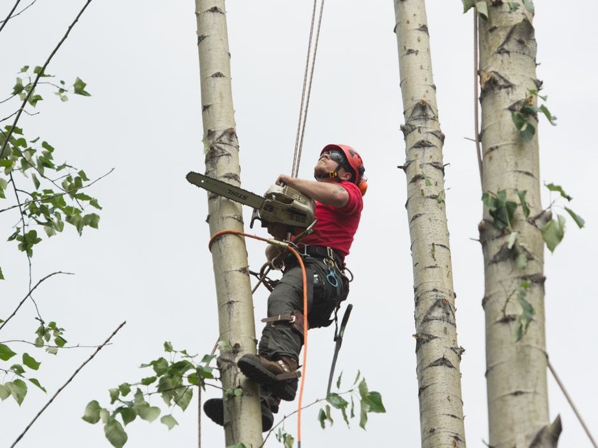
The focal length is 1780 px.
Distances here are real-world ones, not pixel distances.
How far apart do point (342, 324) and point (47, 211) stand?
8.63 ft

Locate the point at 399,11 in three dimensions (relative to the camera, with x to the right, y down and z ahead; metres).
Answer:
(0.59, -1.25, 10.41)

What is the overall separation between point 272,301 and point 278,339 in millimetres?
464

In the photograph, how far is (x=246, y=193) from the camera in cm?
733

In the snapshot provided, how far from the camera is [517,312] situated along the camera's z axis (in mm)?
4800

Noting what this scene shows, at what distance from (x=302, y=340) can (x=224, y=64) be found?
49.9 inches

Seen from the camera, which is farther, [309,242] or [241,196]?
[309,242]

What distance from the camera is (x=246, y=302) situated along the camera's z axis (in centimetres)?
679

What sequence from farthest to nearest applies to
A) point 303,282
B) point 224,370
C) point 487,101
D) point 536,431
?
point 303,282
point 224,370
point 487,101
point 536,431

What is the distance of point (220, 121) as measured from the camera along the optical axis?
291 inches

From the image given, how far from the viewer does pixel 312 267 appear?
8.69 metres

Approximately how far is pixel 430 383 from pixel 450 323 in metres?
0.44

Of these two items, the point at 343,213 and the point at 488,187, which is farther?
the point at 343,213

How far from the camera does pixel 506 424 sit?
4.58 meters

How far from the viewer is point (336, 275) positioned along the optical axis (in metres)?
8.91

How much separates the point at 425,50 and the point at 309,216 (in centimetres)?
220

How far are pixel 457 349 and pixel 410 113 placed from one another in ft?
5.69

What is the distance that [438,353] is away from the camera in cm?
862

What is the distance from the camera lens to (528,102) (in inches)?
210

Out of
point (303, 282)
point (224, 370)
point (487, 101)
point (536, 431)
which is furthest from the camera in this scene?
point (303, 282)

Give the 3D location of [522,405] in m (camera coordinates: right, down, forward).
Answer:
(0.58, 0.47, 4.58)

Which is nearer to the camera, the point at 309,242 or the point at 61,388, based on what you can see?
the point at 61,388

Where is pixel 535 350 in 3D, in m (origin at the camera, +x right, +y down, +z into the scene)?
(0.63, 0.34, 4.73)
